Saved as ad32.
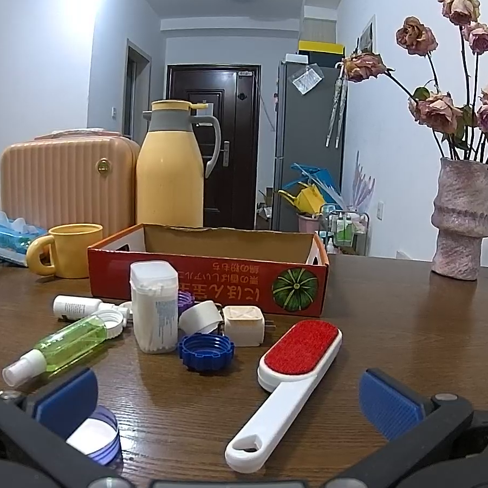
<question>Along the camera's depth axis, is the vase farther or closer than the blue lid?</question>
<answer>farther</answer>
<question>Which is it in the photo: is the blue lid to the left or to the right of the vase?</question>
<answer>left</answer>
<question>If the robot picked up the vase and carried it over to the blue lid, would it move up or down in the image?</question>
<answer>down</answer>
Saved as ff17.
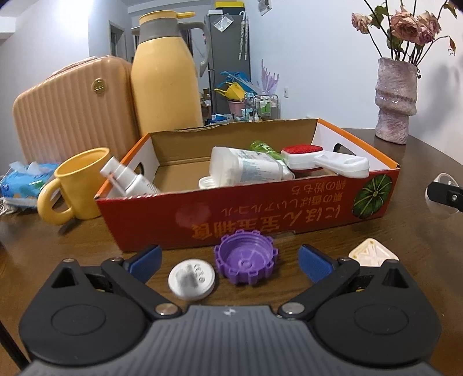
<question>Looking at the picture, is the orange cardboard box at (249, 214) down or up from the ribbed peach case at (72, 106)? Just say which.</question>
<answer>down</answer>
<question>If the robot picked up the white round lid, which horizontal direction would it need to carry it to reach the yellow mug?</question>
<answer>left</answer>
